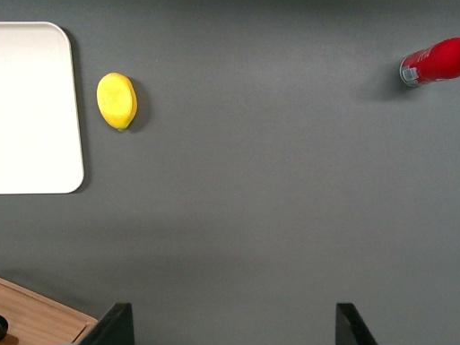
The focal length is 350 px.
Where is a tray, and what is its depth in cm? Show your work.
Pixel: (20, 123)
Edges: (22, 22), (22, 193)
Size in the image = 193 - 22 = 171 px
Real size: about 27.4 cm
Distance from the camera = focal length * real size / size in the image = 350 * 27.4 / 171 = 56.1 cm
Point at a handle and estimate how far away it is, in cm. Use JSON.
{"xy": [0, 323], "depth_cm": 49.0}
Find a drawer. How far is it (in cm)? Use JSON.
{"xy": [44, 324], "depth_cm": 56.3}
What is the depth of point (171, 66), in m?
0.556
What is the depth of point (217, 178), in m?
0.593
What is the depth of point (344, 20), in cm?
55.1
